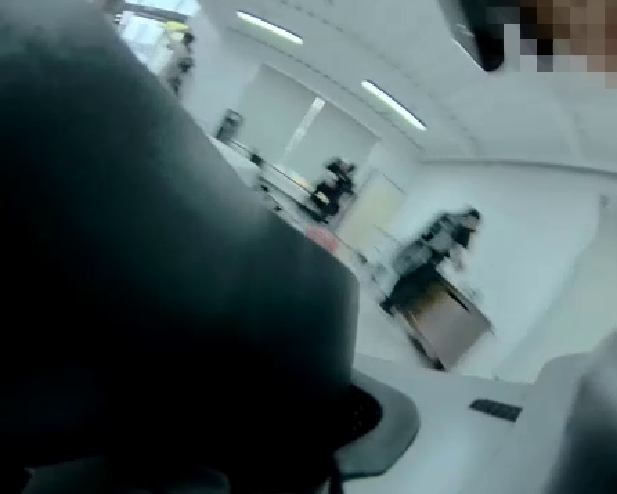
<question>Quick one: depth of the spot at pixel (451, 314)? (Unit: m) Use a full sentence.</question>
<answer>From where the picture was taken, the spot at pixel (451, 314) is about 2.025 metres away.</answer>
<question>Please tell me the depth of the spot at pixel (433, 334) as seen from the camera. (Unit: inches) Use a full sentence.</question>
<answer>From the viewpoint of this photo, the spot at pixel (433, 334) is 82.7 inches away.</answer>
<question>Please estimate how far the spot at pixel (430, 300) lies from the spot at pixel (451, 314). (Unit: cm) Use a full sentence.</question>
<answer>The spot at pixel (430, 300) and the spot at pixel (451, 314) sit about 36.3 centimetres from each other.</answer>
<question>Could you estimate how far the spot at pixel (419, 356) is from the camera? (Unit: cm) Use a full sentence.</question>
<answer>From the viewpoint of this photo, the spot at pixel (419, 356) is 217.1 centimetres away.</answer>
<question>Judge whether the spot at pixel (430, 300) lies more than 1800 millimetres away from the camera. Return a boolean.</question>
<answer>True</answer>
